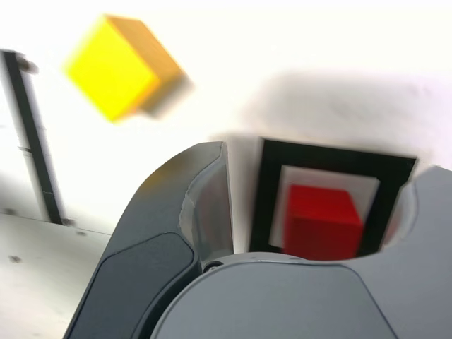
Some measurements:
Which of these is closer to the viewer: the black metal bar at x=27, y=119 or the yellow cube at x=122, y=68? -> yellow cube
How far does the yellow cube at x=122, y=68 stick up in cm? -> 4.2
